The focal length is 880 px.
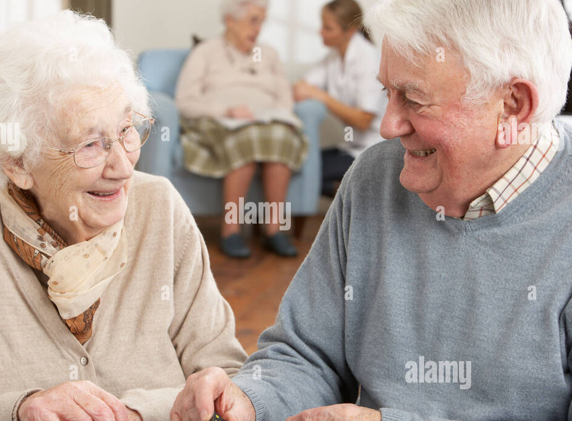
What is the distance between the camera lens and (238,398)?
3.76 feet

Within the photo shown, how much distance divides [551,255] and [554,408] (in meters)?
0.21

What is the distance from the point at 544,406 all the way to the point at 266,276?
12.0 ft

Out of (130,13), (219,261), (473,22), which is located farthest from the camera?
(130,13)

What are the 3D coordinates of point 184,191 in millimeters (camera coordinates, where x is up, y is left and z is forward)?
(118, 632, 5428)

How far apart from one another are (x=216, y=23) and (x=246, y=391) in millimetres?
5978

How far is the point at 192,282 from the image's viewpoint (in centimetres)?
157

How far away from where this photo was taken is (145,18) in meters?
6.84

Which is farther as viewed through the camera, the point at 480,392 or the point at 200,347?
the point at 200,347

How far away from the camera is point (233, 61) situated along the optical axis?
18.5ft

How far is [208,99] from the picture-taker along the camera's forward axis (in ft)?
18.1

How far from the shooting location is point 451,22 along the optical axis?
3.87ft

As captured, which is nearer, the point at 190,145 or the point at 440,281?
the point at 440,281

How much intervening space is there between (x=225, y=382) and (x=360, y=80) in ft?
15.8

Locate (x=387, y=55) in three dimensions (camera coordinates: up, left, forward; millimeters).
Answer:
(216, -141, 1235)

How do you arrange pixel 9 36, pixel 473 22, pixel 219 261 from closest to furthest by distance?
1. pixel 473 22
2. pixel 9 36
3. pixel 219 261

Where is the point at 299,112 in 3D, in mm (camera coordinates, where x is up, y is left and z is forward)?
(624, -83, 5599)

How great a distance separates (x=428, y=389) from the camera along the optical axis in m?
1.25

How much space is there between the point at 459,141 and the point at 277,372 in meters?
0.42

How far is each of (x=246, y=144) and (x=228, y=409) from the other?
4292 mm

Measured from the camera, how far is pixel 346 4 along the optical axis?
5.93 meters

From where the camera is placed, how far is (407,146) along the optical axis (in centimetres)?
128

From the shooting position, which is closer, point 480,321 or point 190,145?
point 480,321
